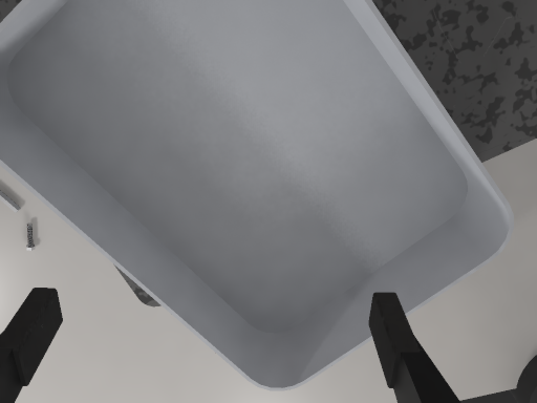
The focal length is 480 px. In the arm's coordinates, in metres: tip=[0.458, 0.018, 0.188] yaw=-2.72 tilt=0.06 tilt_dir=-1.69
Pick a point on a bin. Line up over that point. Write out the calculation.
Bin: pixel (248, 166)
Spot straight below the gripper: (228, 155)
Error right in the picture ≈ 0.011 m
Error up in the picture ≈ -0.006 m
Picture right, in the arm's axes = (cos(yaw), sin(yaw)) = (cos(-2.72), sin(-2.72)) = (-0.912, -0.409)
Picture up, in the arm's axes = (-sin(yaw), cos(yaw)) = (0.409, -0.912)
Move = error right * picture right + error up * picture up = 0.011 * (-0.912, -0.409) + (-0.006) * (0.409, -0.912) = (-0.012, 0.001) m
Goal = tip + move = (0.458, 0.018) + (-0.012, 0.001) = (0.446, 0.019) m
Distance to move = sqrt((-0.012)^2 + 0.001^2) = 0.012 m
Lined up before the move (within 0.02 m)? 0.012 < 0.02, so yes
